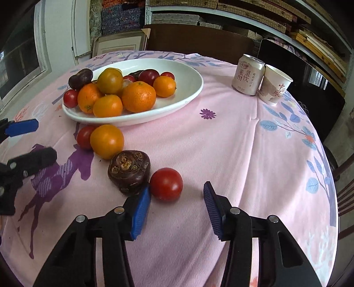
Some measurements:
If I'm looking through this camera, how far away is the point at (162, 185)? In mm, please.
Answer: Approximately 107 millimeters
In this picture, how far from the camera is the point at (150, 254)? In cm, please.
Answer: Approximately 8.8 centimeters
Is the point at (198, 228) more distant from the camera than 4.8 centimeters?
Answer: Yes
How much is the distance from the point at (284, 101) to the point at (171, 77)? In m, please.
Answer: Approximately 0.307 meters
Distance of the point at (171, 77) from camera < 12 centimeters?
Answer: No
